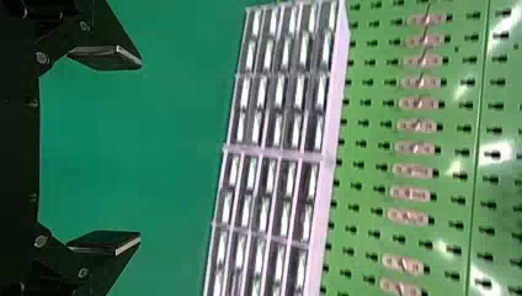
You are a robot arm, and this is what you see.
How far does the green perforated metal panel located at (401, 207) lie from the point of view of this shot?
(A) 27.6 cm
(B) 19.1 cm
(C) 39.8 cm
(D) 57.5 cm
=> D
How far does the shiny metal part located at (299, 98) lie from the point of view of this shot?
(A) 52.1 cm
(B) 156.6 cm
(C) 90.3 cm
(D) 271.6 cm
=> A
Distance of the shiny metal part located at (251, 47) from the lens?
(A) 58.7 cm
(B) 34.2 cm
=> A
